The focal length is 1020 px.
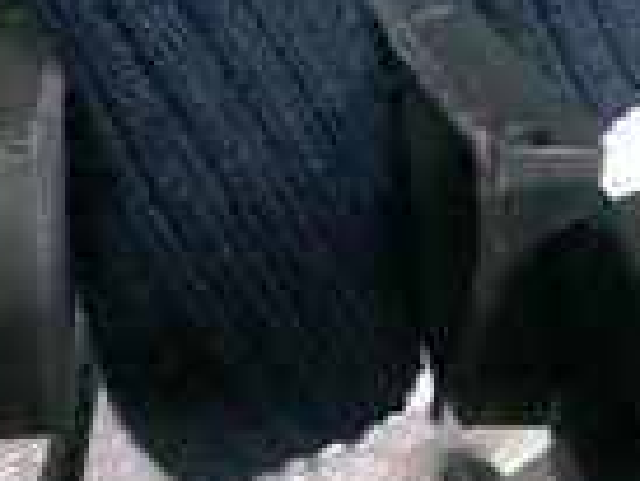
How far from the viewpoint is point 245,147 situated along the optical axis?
3.90 inches

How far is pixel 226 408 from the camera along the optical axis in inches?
4.20

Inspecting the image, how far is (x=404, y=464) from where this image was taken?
100.0 cm

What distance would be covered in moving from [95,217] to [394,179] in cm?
3.0

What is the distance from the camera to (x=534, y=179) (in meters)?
0.084

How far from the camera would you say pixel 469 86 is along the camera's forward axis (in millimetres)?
92

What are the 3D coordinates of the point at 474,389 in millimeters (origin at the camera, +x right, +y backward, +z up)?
(13, -94, -13)

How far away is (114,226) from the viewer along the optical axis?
3.87 inches

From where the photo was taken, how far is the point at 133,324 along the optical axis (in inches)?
4.02

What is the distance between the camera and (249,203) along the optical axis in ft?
0.328

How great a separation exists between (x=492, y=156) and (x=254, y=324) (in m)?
0.032

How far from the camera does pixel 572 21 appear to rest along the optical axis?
4.99 inches

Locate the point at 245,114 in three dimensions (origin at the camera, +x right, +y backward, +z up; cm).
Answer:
(-0.8, -9.9, 1.2)

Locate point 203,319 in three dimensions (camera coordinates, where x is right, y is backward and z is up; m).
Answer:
(-0.012, -0.102, -0.008)

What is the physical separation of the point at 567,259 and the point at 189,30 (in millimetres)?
41
